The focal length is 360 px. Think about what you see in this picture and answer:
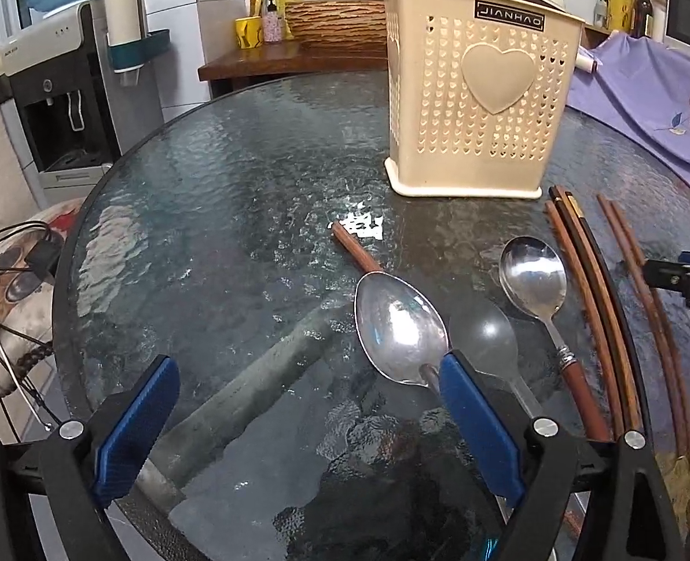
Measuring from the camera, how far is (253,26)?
0.875 metres

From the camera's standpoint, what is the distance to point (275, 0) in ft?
2.888

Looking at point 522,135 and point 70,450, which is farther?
point 522,135

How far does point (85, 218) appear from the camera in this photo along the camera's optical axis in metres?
0.245

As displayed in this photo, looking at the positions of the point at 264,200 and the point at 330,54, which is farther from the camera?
the point at 330,54

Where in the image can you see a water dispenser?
(62,99)

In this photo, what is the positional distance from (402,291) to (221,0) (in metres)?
1.086

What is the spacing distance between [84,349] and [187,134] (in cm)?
30.6

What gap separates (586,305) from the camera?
0.180 metres

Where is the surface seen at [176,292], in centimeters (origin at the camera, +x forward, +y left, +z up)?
(19.1, 9.8, -0.8)

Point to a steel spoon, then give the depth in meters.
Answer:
(398, 331), 0.147 meters

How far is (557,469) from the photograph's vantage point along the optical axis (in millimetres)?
58

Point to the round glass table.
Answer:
(224, 215)

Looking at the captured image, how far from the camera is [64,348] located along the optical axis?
154 millimetres

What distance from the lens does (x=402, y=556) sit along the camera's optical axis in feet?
0.329

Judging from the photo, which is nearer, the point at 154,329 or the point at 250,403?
the point at 250,403

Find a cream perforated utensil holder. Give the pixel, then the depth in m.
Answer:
[479,99], 0.204 m

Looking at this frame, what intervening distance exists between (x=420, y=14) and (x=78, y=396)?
284 millimetres

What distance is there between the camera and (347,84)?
1.669 feet

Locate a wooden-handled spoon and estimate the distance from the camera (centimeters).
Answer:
(534,273), 17.4 centimeters

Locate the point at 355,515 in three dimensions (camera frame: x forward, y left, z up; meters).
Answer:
(0.113, -0.006, -0.088)

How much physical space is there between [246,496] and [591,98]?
0.961m
